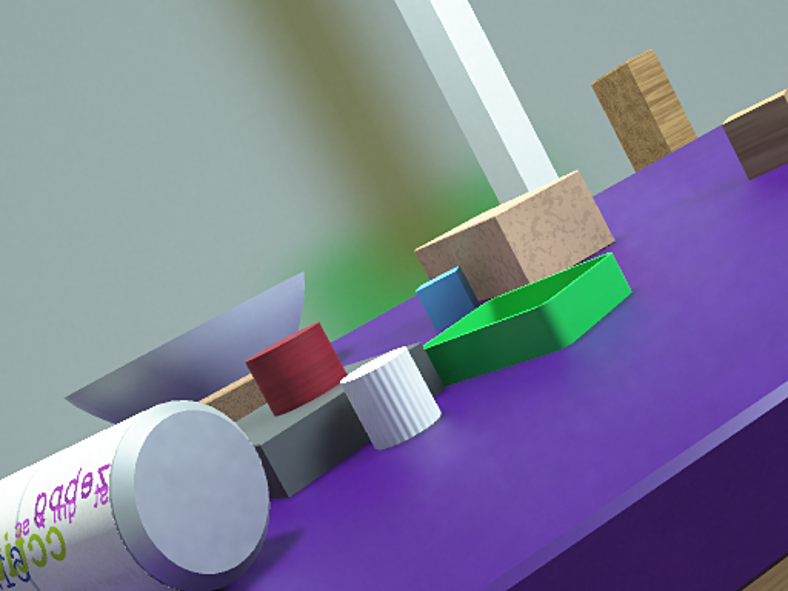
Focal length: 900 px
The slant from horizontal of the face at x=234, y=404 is 90°.
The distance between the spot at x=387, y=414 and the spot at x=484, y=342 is 5.5 cm.
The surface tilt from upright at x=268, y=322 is 35°.
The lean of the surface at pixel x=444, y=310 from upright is 0°.
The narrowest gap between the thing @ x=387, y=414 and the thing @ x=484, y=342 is 3.0 cm.
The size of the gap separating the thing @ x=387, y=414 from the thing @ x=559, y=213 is 18.6 cm.
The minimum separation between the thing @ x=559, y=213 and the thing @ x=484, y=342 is 9.8 cm.
